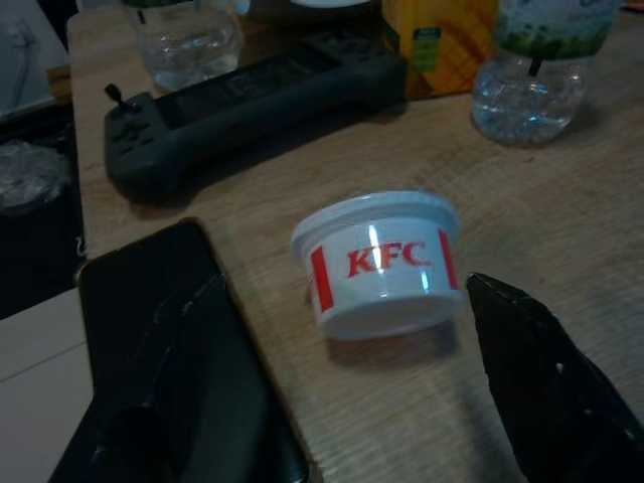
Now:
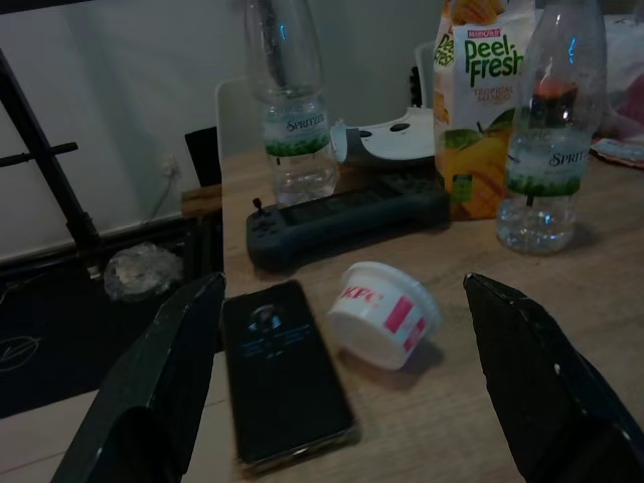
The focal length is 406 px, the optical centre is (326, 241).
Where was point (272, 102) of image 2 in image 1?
out of view
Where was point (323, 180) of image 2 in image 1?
[220, 46]
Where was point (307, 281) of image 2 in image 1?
[211, 214]
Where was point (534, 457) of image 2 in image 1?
on the gripper
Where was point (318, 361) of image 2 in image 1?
[241, 362]
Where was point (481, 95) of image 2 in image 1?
out of view
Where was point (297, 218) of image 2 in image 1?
[185, 113]
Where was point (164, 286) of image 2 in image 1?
[53, 192]
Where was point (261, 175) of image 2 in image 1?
[129, 42]
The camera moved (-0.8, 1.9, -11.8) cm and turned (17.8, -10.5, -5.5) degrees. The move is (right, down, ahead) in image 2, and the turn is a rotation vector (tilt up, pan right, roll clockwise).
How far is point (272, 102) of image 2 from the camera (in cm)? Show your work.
Same point in image 1: out of view, so can't triangulate
Depth ≈ 42.0 cm
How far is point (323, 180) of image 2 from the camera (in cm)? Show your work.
Same point in image 1: (220, 46)
Lens distortion: small
With the camera's turn undone = (220, 46) rotated by (-17.8, 10.5, 5.5) degrees = (314, 183)
Disparity in x = 314 - 323 = -9 px, too small to triangulate
Depth ≈ 47.6 cm
